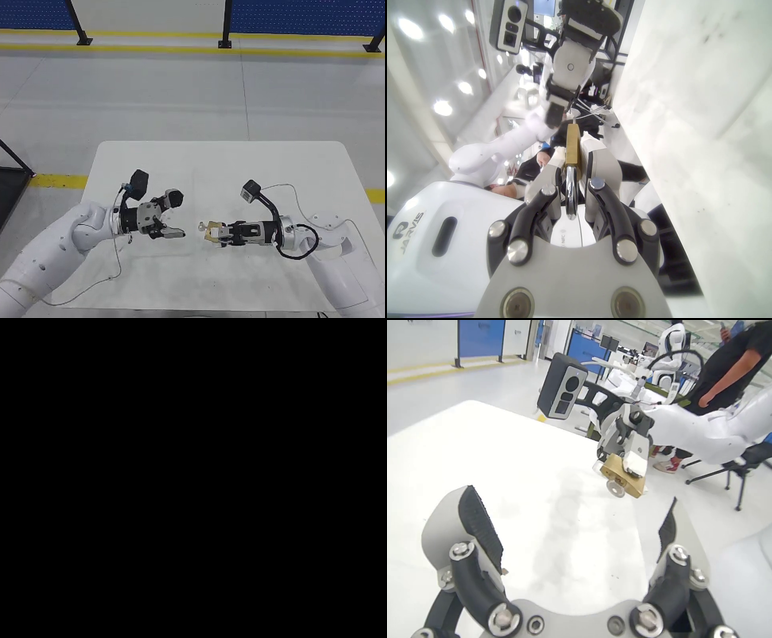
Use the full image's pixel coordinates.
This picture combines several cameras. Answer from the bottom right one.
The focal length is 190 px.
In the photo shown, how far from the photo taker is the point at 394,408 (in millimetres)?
1602

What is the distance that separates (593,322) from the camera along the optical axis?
5.133 metres

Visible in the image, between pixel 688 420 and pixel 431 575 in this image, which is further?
pixel 688 420

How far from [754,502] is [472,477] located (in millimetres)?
3445

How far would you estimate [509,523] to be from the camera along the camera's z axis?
1.096 ft

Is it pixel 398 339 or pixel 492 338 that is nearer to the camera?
pixel 398 339

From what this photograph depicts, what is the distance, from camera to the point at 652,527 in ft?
4.742

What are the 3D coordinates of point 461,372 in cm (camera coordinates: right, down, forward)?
(-174.6, -157.7, 282.2)

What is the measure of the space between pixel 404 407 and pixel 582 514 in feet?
6.998

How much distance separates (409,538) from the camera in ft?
0.843

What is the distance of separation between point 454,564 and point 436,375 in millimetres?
3290

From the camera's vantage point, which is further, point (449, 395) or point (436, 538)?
point (449, 395)

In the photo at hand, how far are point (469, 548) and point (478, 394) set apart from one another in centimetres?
284.2

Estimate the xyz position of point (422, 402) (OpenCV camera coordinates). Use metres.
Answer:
(-1.532, -0.754, 1.836)

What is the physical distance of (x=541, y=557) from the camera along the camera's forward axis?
0.985 ft

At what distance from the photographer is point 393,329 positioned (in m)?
1.804

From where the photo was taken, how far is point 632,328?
198.43 inches
